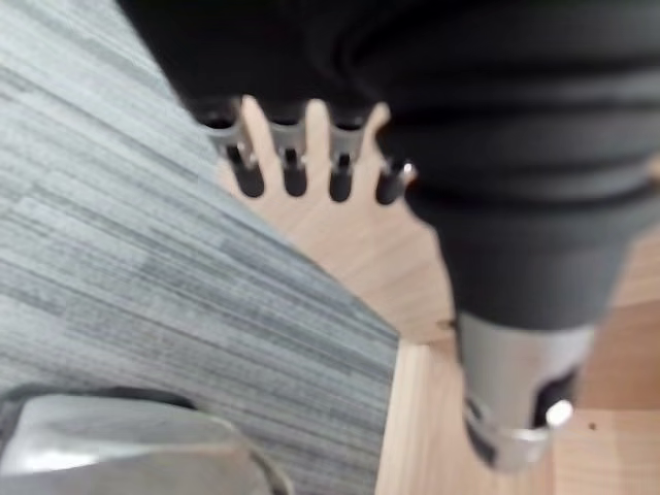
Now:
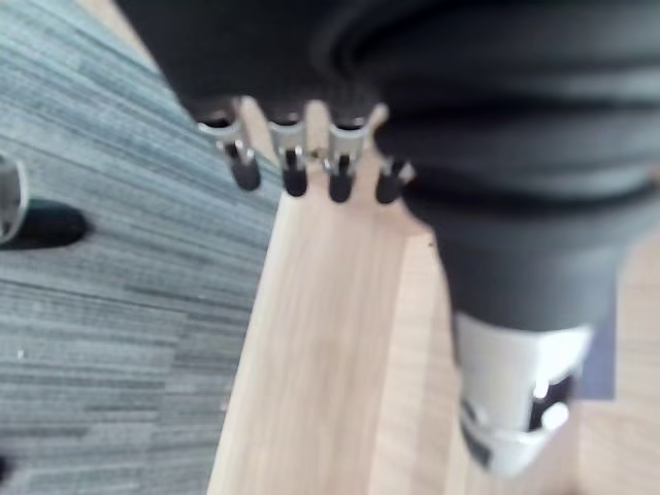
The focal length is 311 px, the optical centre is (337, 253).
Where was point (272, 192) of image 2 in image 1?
[388, 357]
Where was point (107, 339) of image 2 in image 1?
out of view
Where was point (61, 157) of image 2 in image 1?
[190, 334]
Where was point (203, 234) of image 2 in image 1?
[316, 417]
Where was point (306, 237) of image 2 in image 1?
[436, 420]
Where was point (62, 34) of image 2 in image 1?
[212, 217]
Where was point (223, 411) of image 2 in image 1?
out of view
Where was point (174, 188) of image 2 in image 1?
[291, 360]
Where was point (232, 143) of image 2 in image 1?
on the gripper
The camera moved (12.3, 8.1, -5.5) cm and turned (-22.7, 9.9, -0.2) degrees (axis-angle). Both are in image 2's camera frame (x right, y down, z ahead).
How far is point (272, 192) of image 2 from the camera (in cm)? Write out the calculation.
In image 1: (388, 357)
Lens distortion: small
Without the rotation = (388, 357) rotated by (22.7, -9.9, 0.2) degrees = (332, 229)
Parallax in x = 332 - 272 = 60 px
Pixels from centre = 332 - 337 = -5 px
Depth = (focal length · move right - pixels from centre · move ahead) / parallax = (311 · 12.3 - (-5) · (-5.5)) / 60 = (3825.3 - 27.5) / 60 = 3797.8 / 60 = 63.3 cm
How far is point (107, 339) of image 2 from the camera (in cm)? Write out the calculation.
In image 1: out of view, so can't triangulate
Estimated depth ≈ 46.7 cm
